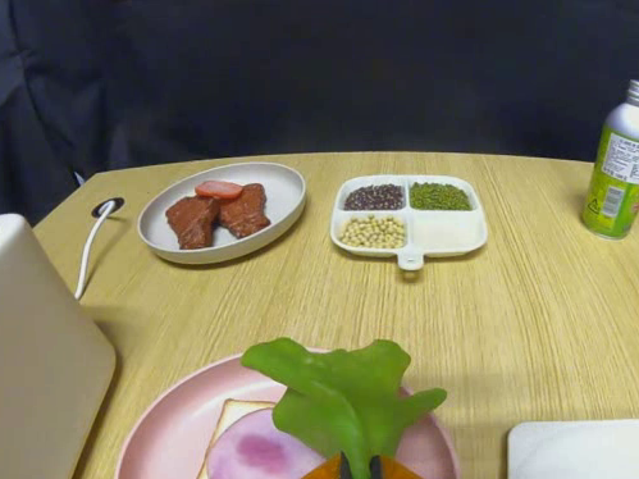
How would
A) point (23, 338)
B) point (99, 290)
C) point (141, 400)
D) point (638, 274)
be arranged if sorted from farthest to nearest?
point (99, 290) → point (638, 274) → point (141, 400) → point (23, 338)

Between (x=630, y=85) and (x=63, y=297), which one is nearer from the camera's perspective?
(x=63, y=297)

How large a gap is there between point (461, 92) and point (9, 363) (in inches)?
26.62

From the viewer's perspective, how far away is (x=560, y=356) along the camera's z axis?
26.0cm

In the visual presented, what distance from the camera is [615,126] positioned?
0.32 metres

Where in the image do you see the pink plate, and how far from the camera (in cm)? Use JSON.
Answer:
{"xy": [160, 454], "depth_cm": 21.5}

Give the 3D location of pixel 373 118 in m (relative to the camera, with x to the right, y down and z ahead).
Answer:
(0.085, -0.236, 0.679)

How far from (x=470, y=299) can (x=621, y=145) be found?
0.23 m

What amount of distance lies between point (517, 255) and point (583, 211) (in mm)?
124

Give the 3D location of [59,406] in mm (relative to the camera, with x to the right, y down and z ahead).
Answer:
(-177, 117, 218)

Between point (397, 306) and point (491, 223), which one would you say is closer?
point (397, 306)

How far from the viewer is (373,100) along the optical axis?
658mm

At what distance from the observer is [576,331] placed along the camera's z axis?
0.28 m

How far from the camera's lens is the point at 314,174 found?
582 mm

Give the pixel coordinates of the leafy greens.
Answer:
[345, 397]

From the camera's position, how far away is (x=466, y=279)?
0.35m

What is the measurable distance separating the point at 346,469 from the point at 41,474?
8.47 inches

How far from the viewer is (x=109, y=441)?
24.8 cm

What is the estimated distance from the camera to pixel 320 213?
0.48m
